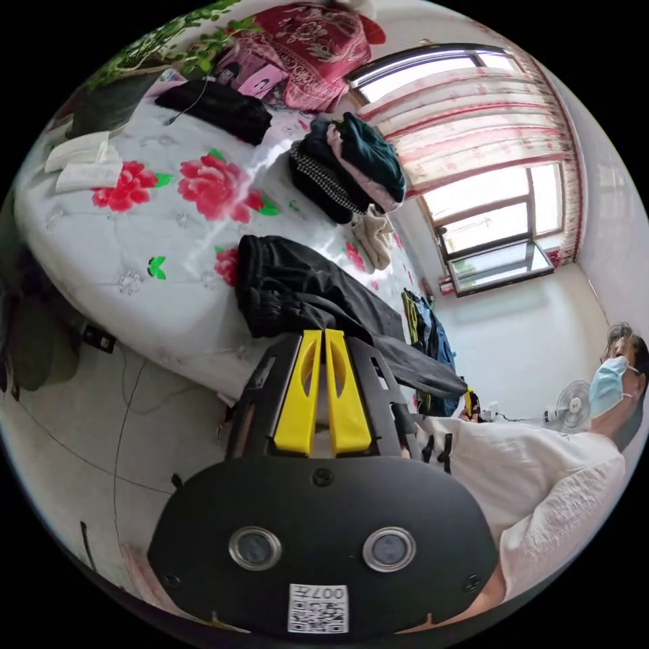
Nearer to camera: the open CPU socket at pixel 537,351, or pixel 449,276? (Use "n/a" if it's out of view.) n/a
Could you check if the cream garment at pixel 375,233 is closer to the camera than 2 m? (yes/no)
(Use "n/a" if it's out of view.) yes
